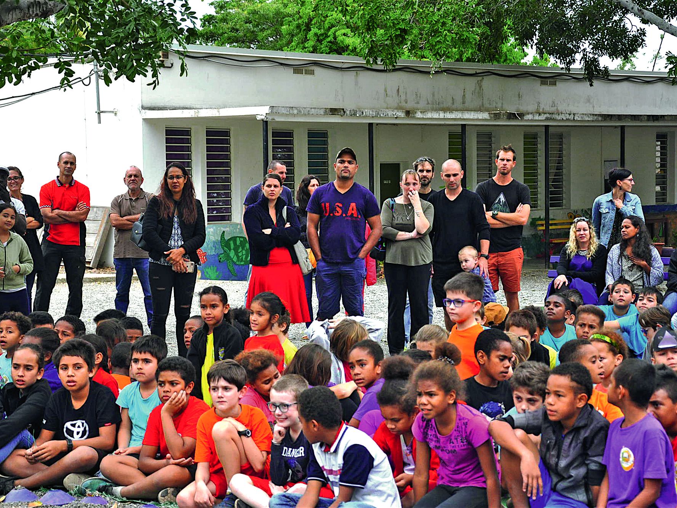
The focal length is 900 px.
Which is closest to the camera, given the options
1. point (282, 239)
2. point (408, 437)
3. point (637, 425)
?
point (637, 425)

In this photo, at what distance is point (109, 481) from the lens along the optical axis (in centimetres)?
539

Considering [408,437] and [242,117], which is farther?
[242,117]

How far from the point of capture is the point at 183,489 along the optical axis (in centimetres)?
500

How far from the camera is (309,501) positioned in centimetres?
442

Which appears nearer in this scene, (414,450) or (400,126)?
(414,450)

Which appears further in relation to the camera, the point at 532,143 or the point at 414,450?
the point at 532,143

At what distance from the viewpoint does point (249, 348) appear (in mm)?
6423

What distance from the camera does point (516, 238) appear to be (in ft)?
28.2

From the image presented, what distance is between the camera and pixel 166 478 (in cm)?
515

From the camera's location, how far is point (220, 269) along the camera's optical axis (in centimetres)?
1705

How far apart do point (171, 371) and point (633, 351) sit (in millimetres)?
3686

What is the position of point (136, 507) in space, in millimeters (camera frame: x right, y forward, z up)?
(-1136, 5049, -1429)

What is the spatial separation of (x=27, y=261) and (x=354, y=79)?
1087 centimetres

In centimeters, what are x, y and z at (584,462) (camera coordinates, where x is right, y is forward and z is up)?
(118, 431, -100)

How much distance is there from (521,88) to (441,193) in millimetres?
13105

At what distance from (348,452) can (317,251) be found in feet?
12.6

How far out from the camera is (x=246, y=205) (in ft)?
28.6

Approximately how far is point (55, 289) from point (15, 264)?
6.95 metres

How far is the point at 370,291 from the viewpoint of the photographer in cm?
1460

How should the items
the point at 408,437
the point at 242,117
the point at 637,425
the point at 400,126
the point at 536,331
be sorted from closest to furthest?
the point at 637,425 < the point at 408,437 < the point at 536,331 < the point at 242,117 < the point at 400,126

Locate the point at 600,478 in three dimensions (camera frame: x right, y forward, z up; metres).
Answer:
(1.24, 4.22, -1.06)

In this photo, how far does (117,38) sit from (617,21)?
525 inches
